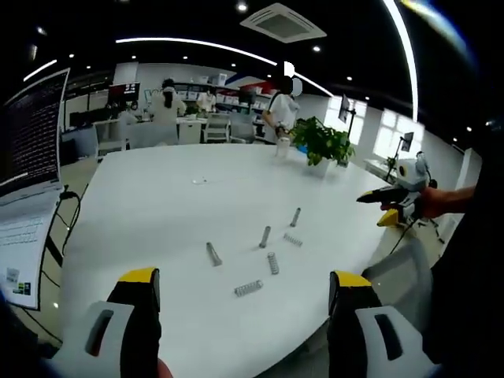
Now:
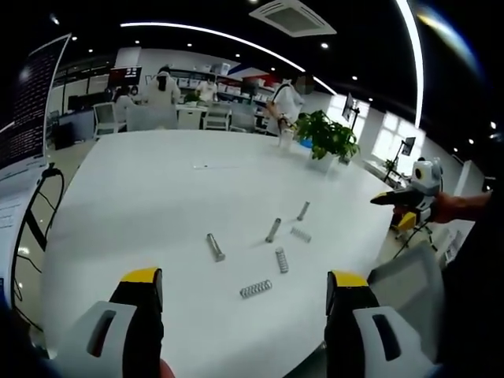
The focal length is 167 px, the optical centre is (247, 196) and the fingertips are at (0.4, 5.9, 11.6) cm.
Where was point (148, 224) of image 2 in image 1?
[153, 237]
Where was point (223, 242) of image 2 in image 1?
[220, 249]
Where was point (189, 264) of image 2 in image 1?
[190, 270]
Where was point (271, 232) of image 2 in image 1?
[263, 239]
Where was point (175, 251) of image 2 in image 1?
[176, 259]
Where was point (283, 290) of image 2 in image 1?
[274, 290]
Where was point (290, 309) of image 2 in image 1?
[281, 305]
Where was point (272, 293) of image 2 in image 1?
[264, 292]
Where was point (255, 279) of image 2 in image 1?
[248, 280]
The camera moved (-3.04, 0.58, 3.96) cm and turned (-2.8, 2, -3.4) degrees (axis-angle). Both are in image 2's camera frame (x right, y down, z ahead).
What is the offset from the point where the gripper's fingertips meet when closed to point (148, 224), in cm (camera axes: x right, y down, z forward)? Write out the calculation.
In image 1: (153, 237)
Lens distortion: too large to triangulate
Estimated depth: about 29.0 cm
Right of the camera: about -19.9 cm
Down from the camera: about 5.7 cm
Offset = (right, down, depth) - fingertips = (-19.9, 5.7, 29.0) - (0.4, 5.9, 11.6) = (-20.3, -0.2, 17.4) cm
Between the fingers? no
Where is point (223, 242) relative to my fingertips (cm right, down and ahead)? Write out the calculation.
In image 1: (220, 249)
Lens distortion: too large to triangulate
Estimated depth: about 30.8 cm
Right of the camera: about -4.5 cm
Down from the camera: about 8.8 cm
Offset = (right, down, depth) - fingertips = (-4.5, 8.8, 30.8) - (0.4, 5.9, 11.6) = (-4.9, 2.9, 19.2) cm
Between the fingers? no
